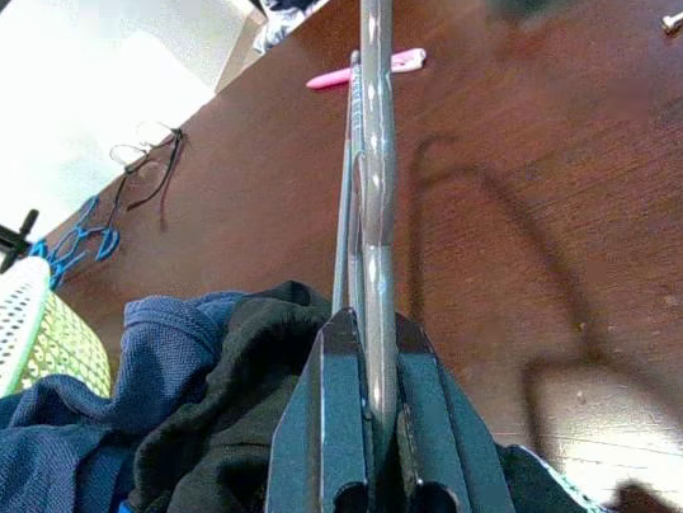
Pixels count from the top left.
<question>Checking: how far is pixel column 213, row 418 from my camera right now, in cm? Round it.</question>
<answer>about 20 centimeters</answer>
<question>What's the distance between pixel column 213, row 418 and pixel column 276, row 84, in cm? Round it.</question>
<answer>about 39 centimeters</answer>
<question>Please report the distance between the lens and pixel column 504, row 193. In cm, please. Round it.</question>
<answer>about 24 centimeters</answer>
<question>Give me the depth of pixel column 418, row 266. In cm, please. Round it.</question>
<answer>about 25 centimeters</answer>
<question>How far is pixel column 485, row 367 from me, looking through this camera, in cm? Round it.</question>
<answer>about 20 centimeters</answer>
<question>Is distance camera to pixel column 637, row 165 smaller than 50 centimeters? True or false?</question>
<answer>true</answer>
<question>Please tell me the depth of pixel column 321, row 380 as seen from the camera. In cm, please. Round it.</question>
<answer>about 8 centimeters</answer>
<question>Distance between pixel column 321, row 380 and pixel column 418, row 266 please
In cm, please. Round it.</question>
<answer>about 18 centimeters</answer>
